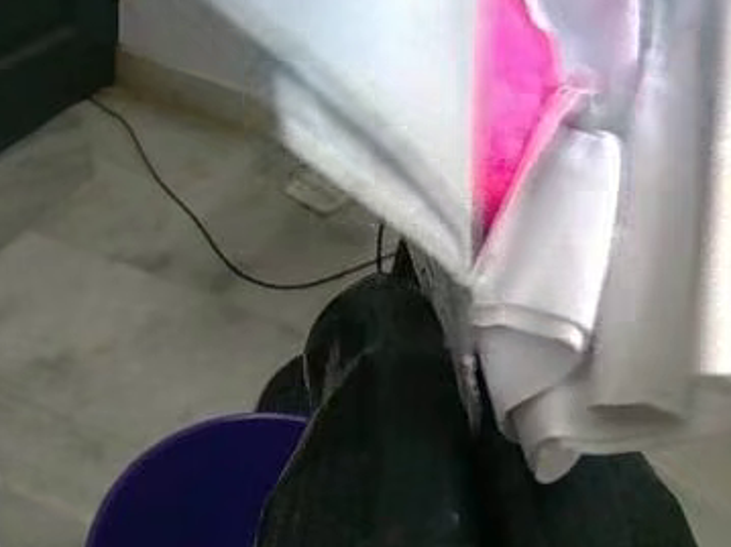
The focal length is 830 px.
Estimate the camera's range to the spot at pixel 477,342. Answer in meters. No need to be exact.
The camera is 0.06 meters from the spot at pixel 477,342.
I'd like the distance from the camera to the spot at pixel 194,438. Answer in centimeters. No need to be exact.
Estimated at 66 centimeters.
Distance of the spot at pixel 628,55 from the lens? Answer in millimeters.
The spot at pixel 628,55 sits about 67 millimeters away.
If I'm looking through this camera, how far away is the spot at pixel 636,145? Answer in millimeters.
65 millimeters.
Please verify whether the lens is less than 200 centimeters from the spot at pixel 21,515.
yes
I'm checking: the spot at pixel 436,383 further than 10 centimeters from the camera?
no
